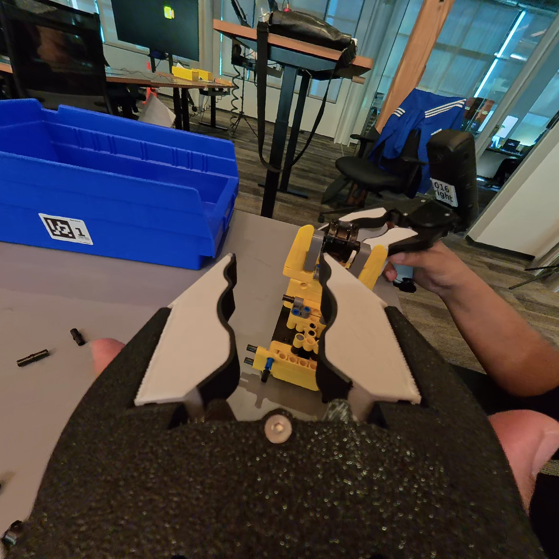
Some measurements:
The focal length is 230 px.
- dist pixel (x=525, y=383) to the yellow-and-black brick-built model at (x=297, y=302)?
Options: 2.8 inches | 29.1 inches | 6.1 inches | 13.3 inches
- 13.3 inches
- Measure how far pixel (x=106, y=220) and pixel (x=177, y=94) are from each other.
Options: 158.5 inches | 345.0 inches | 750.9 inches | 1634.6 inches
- 158.5 inches
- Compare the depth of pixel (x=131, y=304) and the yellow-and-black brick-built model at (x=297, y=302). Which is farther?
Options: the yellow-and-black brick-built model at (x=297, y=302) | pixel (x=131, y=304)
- pixel (x=131, y=304)
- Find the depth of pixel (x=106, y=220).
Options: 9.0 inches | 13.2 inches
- 9.0 inches
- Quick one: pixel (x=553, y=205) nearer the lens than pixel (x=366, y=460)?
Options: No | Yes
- No
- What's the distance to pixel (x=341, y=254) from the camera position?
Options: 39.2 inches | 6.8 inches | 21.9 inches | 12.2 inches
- 6.8 inches
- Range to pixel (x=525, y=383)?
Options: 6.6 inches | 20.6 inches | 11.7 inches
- 11.7 inches
